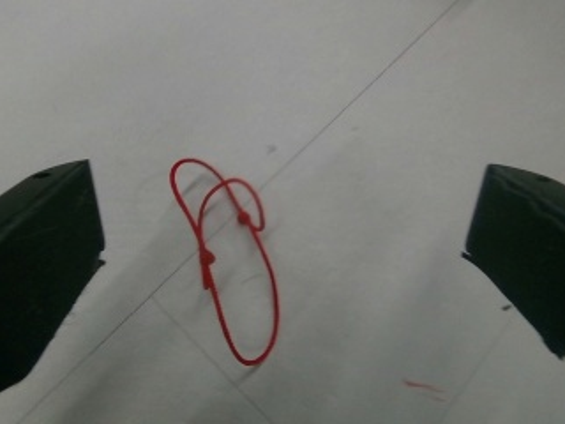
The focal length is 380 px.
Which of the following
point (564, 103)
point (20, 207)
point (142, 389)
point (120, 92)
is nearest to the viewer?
point (20, 207)

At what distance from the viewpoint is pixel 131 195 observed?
0.417 feet

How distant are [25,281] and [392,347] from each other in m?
0.106

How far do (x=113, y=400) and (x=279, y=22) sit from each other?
14.9 centimetres

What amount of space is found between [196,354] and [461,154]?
0.393ft

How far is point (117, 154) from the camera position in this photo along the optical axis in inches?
5.15

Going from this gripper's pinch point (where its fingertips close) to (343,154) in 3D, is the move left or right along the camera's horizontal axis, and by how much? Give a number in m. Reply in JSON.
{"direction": "right", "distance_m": 0.024}

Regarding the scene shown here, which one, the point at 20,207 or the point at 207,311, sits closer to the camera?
the point at 20,207

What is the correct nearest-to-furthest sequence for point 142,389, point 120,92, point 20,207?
point 20,207 → point 142,389 → point 120,92

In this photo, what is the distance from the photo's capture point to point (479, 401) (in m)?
0.124

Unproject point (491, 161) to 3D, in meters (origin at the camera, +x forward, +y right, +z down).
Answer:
(0.151, 0.080, -0.019)

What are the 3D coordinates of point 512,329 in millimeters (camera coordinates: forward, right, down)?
(133, 77, 39)

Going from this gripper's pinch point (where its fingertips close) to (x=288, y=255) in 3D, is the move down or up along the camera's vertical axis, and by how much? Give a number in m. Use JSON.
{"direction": "down", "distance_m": 0.019}

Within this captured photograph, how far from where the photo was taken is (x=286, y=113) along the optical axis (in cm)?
14.4

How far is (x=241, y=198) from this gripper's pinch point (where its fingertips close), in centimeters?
2.8

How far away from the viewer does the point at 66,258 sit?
0.074m

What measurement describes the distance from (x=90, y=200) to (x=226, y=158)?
62 millimetres

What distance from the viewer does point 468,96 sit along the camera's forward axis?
158 mm

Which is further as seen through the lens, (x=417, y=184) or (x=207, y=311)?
(x=417, y=184)

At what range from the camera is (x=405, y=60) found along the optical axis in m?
0.159

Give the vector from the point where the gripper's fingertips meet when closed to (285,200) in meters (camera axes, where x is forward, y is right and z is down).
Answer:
(0.026, 0.003, 0.001)

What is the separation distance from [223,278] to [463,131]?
10.8 centimetres

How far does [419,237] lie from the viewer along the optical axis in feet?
0.451

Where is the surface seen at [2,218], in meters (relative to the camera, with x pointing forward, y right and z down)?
(0.061, -0.047, 0.001)

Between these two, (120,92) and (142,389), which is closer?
(142,389)

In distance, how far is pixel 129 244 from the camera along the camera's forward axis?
0.402 feet

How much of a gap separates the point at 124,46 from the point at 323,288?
0.117 metres
